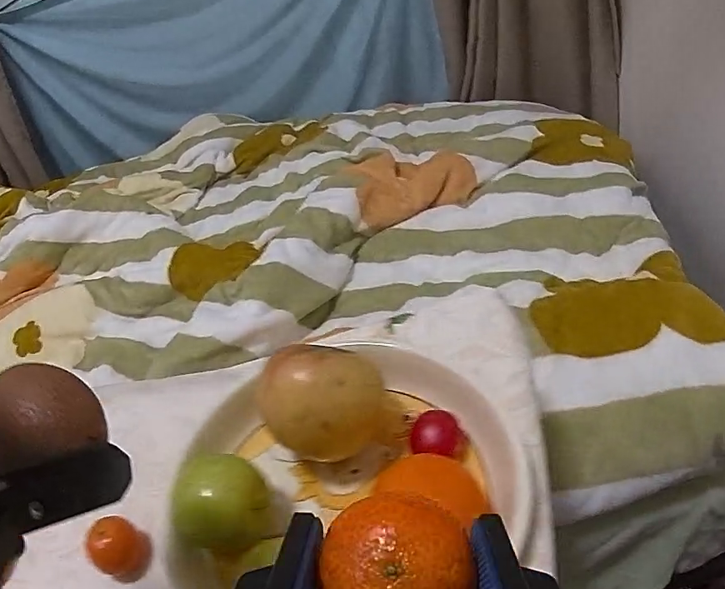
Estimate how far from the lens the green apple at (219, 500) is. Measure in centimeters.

Roughly 23.0cm.

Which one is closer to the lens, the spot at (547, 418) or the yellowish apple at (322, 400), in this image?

The yellowish apple at (322, 400).

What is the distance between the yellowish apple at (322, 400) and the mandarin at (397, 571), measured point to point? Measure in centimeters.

Roughly 16.2cm.

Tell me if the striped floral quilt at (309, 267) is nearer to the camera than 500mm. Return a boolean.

False

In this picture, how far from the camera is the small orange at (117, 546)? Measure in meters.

Roughly 0.247m.

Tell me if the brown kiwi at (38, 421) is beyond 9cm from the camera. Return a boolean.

True

